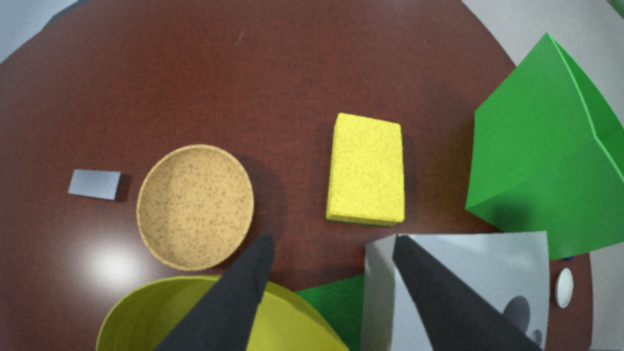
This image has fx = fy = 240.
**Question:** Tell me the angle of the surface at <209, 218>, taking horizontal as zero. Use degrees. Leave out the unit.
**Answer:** 0

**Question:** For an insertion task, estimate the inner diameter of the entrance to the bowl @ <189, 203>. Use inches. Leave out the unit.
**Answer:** 4.1

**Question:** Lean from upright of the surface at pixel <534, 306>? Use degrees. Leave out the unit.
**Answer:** 89

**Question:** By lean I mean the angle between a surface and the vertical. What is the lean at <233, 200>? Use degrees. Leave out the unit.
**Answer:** 61

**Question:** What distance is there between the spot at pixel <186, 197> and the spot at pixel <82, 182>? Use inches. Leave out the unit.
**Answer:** 5.8

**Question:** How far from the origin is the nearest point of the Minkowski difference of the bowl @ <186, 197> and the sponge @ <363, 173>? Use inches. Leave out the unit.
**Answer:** 2.4

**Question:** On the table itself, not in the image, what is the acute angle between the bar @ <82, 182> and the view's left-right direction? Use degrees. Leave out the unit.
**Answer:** 1

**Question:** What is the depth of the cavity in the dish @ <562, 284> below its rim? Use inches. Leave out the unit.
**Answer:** 0.3

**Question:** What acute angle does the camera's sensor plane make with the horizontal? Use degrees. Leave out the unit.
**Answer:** 23

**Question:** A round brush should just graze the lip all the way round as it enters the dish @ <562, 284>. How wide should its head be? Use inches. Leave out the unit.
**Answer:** 2.3

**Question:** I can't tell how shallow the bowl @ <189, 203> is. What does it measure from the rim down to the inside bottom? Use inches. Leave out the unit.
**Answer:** 1.0

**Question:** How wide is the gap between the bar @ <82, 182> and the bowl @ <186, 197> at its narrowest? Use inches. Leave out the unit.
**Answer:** 1.9

